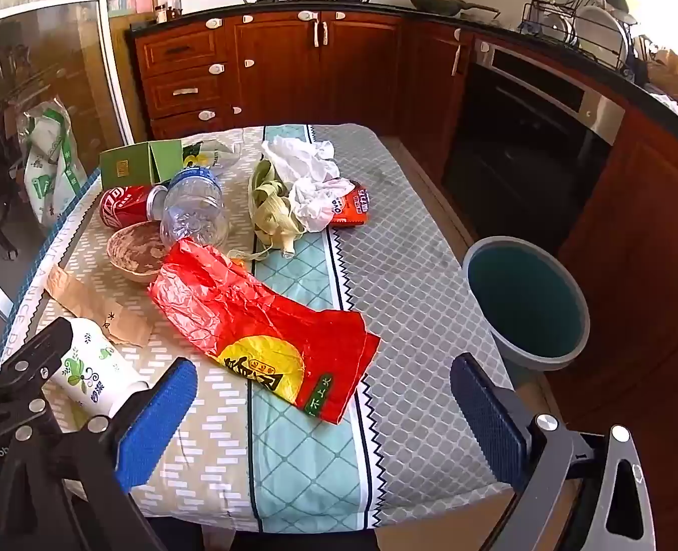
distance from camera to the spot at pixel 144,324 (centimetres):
24.5
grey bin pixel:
527,303
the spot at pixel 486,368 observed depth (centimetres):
25.1
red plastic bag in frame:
yes
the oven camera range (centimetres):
64.6
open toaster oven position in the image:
no open toaster oven in this image
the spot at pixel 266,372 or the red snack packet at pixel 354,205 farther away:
red snack packet at pixel 354,205
